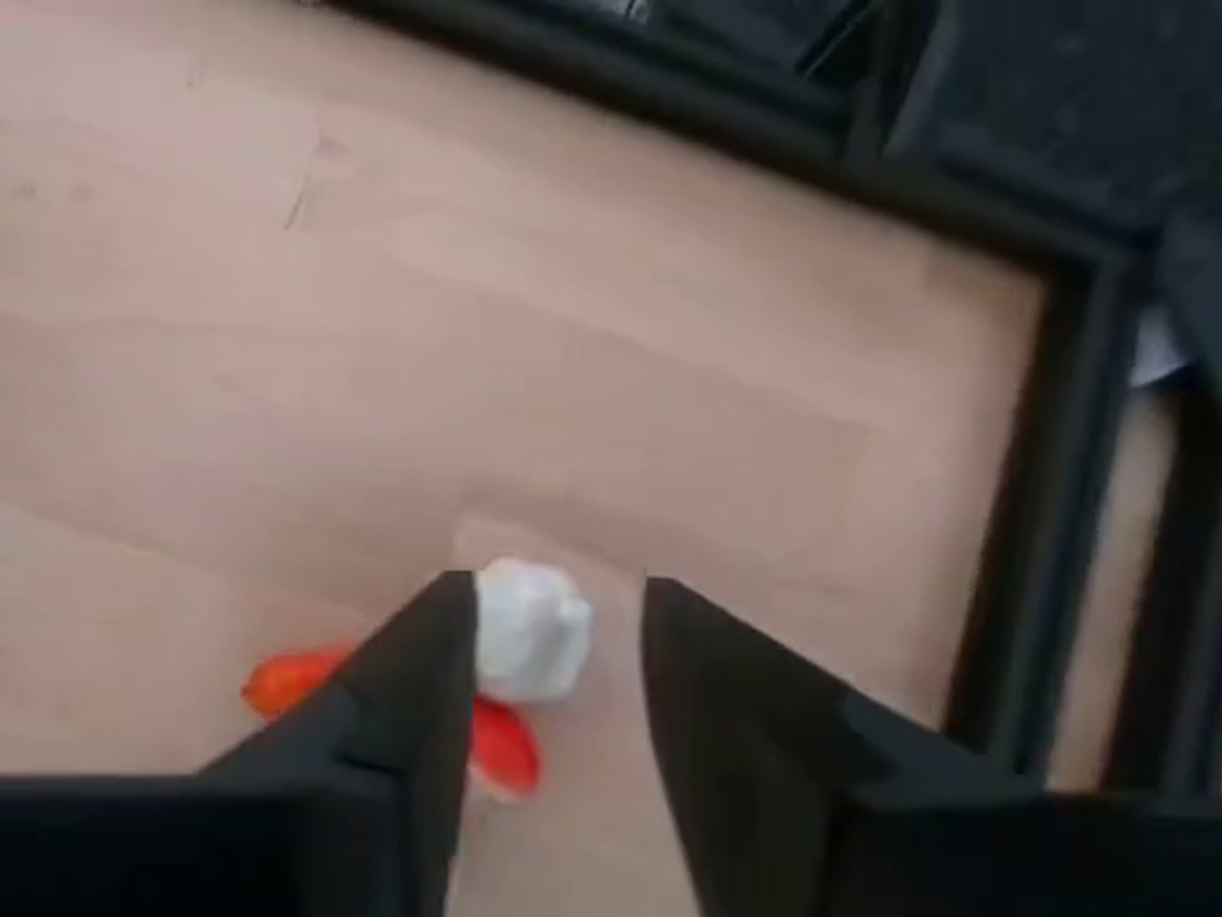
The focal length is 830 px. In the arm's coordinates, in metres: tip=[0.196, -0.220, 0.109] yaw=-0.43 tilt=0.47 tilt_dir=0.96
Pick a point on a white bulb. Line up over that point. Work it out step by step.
White bulb: pixel (530, 632)
Going straight down, the gripper lands at: (493, 578)
Error right in the image ≈ 0.009 m
Error up in the image ≈ -0.013 m
Image right, in the arm's axes = (cos(yaw), sin(yaw)) = (cos(-0.43), sin(-0.43)) = (0.909, -0.417)
Image up, in the arm's axes = (-sin(yaw), cos(yaw)) = (0.417, 0.909)
Move = error right * image right + error up * image up = 0.009 * (0.909, -0.417) + (-0.013) * (0.417, 0.909) = (0.003, -0.016) m
New position = tip + move = (0.196, -0.220) + (0.003, -0.016) = (0.199, -0.236) m
Distance to move = sqrt(0.003^2 + (-0.016)^2) = 0.016 m
Lined up before the move (within 0.02 m)? 0.016 < 0.02, so yes
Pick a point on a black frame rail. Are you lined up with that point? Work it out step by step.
Black frame rail: pixel (1047, 510)
Going straight down, the gripper lands at: (493, 578)
Error right in the image ≈ 0.161 m
Error up in the image ≈ 0.019 m
Image right, in the arm's axes = (cos(yaw), sin(yaw)) = (cos(-0.43), sin(-0.43)) = (0.909, -0.417)
Image up, in the arm's axes = (-sin(yaw), cos(yaw)) = (0.417, 0.909)
Move = error right * image right + error up * image up = 0.161 * (0.909, -0.417) + 0.019 * (0.417, 0.909) = (0.154, -0.050) m
New position = tip + move = (0.196, -0.220) + (0.154, -0.050) = (0.350, -0.270) m
Distance to move = sqrt(0.154^2 + (-0.050)^2) = 0.162 m
Lined up (within 0.02 m)? 0.162 >= 0.02, so no
